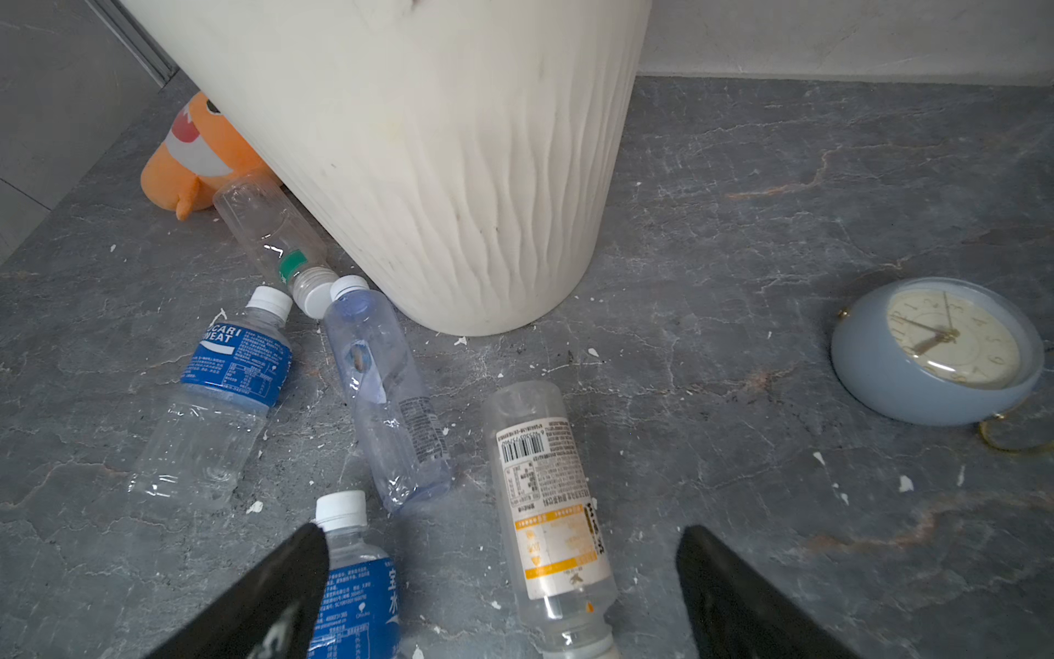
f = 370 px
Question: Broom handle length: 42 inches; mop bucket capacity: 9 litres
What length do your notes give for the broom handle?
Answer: The broom handle is listed as 42 inches long.

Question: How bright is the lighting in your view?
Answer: Fairly dim and soft

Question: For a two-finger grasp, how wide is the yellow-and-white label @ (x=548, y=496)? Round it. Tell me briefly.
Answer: 5 cm

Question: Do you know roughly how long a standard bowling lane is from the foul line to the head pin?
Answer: About 18.3 metres (60 feet)

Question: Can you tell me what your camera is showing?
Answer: Several empty plastic bottles lie on a dark grey marbled floor around a large white ribbed container, with an orange plush toy behind it and a small blue-grey clock off to the right.

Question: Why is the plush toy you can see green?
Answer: It isn't green; it's mainly orange.

